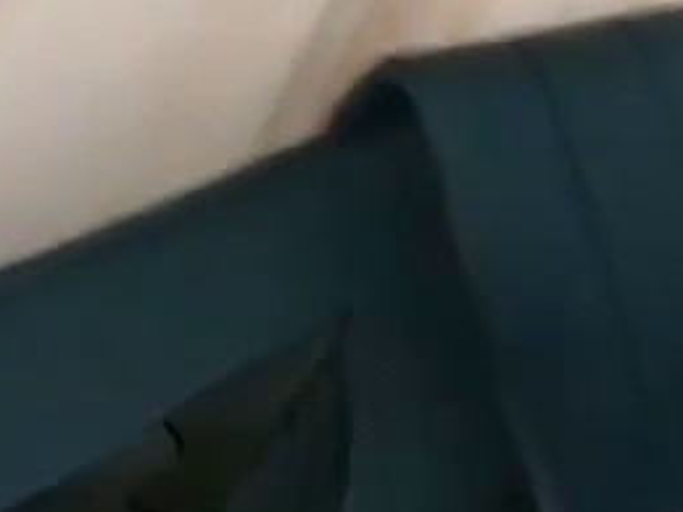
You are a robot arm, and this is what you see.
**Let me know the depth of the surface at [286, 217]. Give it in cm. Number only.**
14.7

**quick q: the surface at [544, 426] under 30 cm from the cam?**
yes

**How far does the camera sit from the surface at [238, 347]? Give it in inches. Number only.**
5.7

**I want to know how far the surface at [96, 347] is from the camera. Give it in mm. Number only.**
146

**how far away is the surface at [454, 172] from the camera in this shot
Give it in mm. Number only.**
133

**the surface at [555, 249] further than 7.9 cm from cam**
yes

